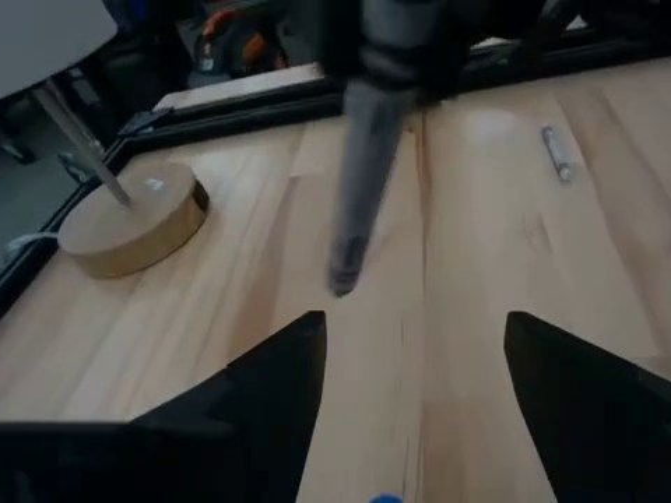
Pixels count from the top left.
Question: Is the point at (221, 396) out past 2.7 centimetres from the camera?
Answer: yes

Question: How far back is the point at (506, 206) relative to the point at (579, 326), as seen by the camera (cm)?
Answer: Taking the point at (579, 326) as the reference, the point at (506, 206) is farther away by 9 centimetres.

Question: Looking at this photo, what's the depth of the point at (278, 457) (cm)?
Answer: Relative to the camera, the point at (278, 457) sits at a depth of 7 centimetres.

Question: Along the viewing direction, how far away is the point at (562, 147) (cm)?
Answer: From the lens, the point at (562, 147) is about 38 centimetres away.

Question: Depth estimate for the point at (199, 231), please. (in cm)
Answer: Relative to the camera, the point at (199, 231) sits at a depth of 45 centimetres.

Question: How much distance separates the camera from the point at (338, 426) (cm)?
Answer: From where the picture was taken, the point at (338, 426) is about 26 centimetres away.

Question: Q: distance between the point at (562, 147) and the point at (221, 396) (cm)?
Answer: From the point at (562, 147) to the point at (221, 396) it is 40 centimetres.

